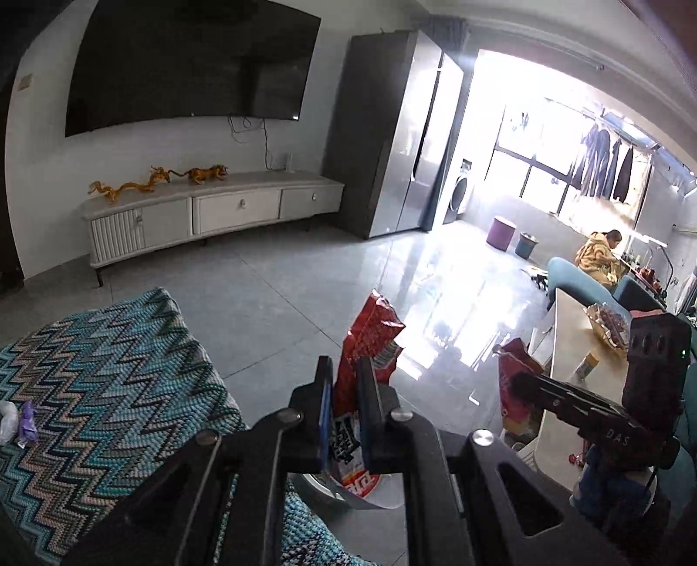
1. Which object has the greater depth, the red snack bag at (368,335) or the white table at (568,338)?
The white table, I'd say.
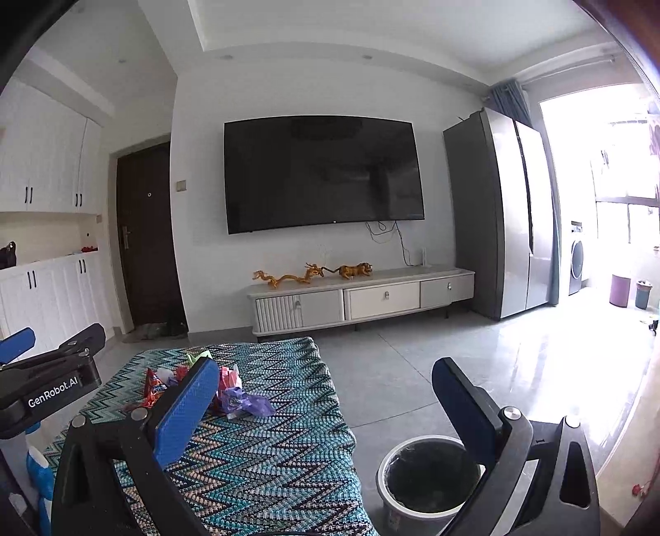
2. Which object has the greater depth, the spot at (281,403) or the bin at (425,478)?
The bin at (425,478), I'd say.
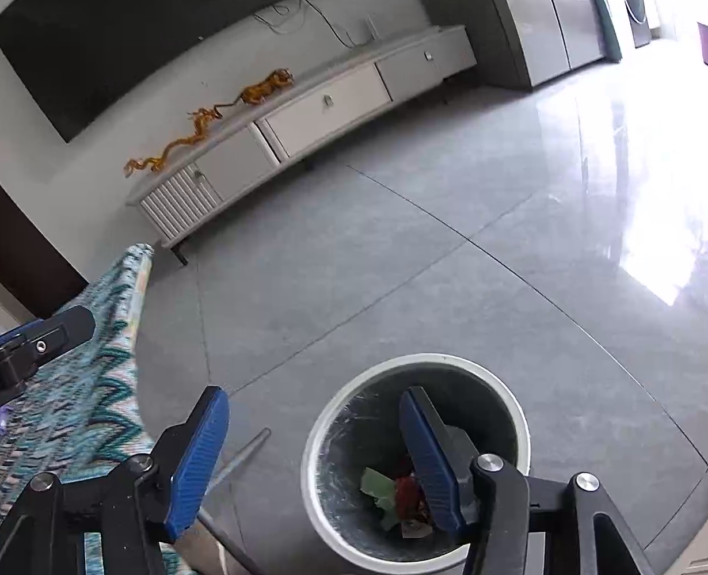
3. Which object has the greater depth, the bin at (320,456) or the cover at (113,381)?
The bin, I'd say.
